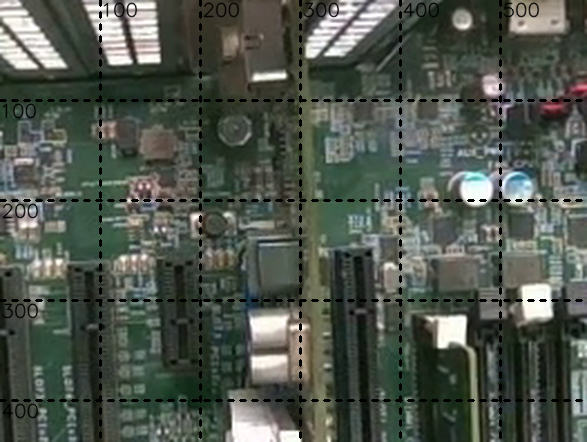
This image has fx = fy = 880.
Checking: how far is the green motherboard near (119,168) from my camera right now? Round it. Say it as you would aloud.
Twenty-one centimetres
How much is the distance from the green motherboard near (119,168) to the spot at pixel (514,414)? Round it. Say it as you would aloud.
Eleven centimetres
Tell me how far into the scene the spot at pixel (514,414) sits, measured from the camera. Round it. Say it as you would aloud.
Twenty-two centimetres
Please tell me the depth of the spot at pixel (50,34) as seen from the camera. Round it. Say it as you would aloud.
Sixteen centimetres
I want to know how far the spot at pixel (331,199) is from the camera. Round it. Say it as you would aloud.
Twenty-one centimetres
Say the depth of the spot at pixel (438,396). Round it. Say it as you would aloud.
Twenty centimetres
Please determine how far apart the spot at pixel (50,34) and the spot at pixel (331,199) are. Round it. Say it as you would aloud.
Eight centimetres
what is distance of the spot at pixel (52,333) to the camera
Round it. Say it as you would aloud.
Twenty centimetres
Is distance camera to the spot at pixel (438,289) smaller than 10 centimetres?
No
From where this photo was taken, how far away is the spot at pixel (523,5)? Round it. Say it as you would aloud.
Twenty centimetres
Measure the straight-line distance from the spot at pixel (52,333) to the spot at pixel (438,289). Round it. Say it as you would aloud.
Nine centimetres
